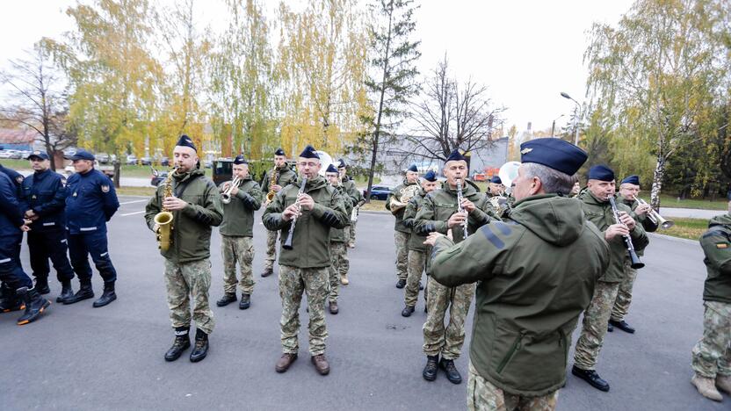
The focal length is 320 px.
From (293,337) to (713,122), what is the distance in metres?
21.7

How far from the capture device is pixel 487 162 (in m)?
37.1

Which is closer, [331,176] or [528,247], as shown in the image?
[528,247]

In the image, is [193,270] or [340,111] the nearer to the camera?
[193,270]

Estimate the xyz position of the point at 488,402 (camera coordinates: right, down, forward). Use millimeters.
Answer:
(718, 1148, 1843)

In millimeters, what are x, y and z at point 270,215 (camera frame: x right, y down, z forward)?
(-1086, 115, 3605)

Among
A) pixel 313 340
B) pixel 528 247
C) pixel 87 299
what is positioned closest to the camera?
pixel 528 247

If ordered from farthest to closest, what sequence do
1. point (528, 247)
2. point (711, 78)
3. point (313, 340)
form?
point (711, 78) > point (313, 340) > point (528, 247)

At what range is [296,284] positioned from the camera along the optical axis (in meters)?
3.57

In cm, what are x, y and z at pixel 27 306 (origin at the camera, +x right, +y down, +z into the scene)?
(-473, 141, 443)

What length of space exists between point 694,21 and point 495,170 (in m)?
20.6

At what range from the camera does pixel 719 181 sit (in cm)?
2791

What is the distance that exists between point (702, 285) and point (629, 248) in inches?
230

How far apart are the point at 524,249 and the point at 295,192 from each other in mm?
2734

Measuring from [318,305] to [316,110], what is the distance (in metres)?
14.8

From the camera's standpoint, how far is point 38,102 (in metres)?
17.5

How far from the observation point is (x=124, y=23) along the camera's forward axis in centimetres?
1709

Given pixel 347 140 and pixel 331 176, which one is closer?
pixel 331 176

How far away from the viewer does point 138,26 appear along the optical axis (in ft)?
56.0

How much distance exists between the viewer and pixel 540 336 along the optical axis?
5.48 ft

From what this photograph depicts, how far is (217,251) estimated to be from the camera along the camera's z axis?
27.0 ft

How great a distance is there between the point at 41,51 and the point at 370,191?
19.1 metres

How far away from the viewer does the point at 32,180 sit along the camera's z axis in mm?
5031
